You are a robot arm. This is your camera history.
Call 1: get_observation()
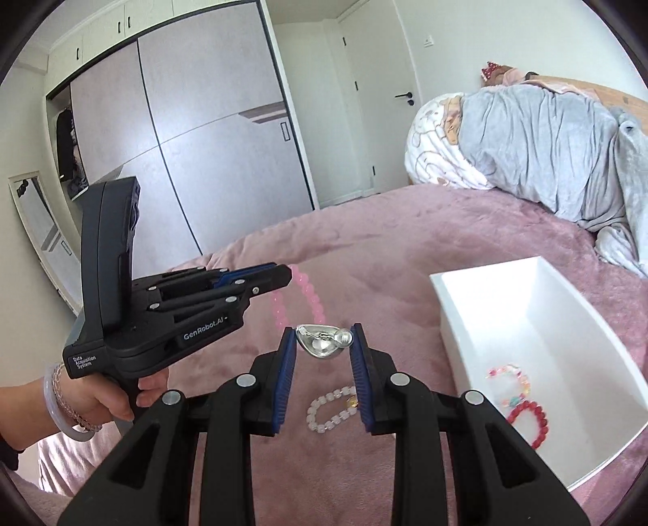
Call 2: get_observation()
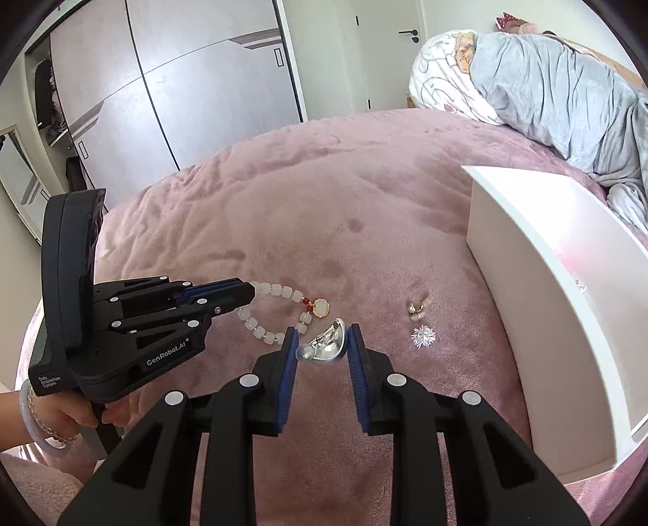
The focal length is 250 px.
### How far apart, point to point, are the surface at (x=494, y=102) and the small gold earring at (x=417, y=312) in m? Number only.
0.788

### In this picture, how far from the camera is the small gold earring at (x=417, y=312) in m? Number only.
0.210

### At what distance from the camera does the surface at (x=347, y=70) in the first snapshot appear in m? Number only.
1.931

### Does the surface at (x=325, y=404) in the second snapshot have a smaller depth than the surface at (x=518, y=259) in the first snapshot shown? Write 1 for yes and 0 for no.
1

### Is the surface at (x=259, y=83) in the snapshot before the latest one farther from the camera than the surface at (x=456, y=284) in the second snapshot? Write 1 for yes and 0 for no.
1

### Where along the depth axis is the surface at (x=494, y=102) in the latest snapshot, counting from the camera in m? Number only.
0.511

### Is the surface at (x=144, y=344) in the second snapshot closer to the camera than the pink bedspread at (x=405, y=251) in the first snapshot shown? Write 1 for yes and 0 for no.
1

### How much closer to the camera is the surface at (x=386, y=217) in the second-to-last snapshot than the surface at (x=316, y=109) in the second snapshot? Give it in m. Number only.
1.397

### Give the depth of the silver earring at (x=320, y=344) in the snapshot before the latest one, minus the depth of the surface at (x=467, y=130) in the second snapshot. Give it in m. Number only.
-0.422

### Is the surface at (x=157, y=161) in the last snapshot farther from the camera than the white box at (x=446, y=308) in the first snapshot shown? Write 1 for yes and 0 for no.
1

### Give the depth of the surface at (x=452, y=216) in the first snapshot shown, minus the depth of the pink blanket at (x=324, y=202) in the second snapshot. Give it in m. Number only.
0.255

